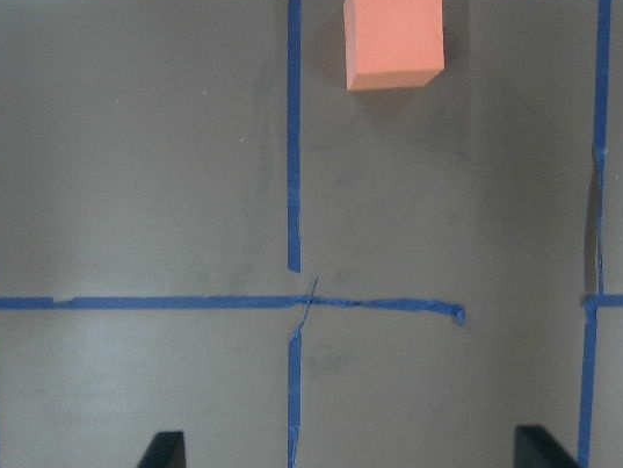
**the depth at pixel (468, 458)?
A. 922 millimeters B. 438 millimeters**
B. 438 millimeters

**So how far is pixel (323, 134) from pixel (468, 458)?
A. 192 millimeters B. 287 millimeters**
B. 287 millimeters

**Does pixel (399, 90) sit beyond the 1000 millimeters mark from the camera?
A. Yes B. No**
B. No

**What is the true 3D distance from pixel (326, 306) to pixel (399, 90)?
A. 252 millimeters B. 176 millimeters**
B. 176 millimeters

**Depth of pixel (323, 134) from the viewer?
A. 1000 millimeters B. 644 millimeters C. 267 millimeters D. 415 millimeters**
D. 415 millimeters

**i need the depth for pixel (202, 279)
A. 421 millimeters B. 89 millimeters C. 41 millimeters D. 194 millimeters**
A. 421 millimeters

**how far away is pixel (202, 279) from pixel (506, 70)
A. 284 millimeters B. 142 millimeters C. 568 millimeters**
A. 284 millimeters

